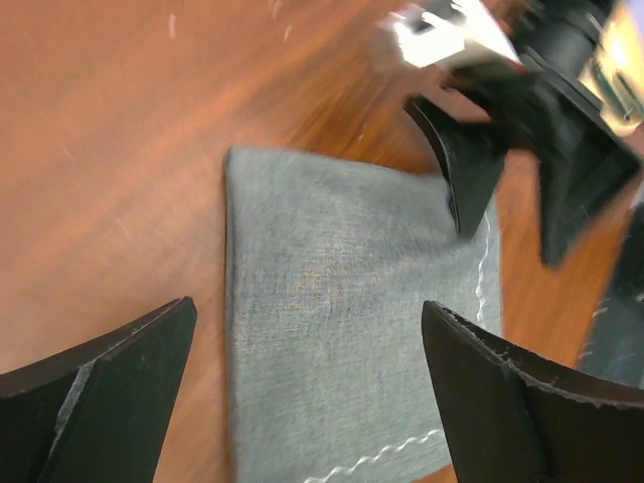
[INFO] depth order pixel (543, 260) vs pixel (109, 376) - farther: Pixel (543, 260).
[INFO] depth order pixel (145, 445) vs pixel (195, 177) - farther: Pixel (195, 177).
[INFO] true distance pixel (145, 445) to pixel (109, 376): 31 mm.
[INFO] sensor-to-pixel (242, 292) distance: 250 mm.
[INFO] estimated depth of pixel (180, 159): 244 mm.
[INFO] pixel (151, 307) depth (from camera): 227 mm.
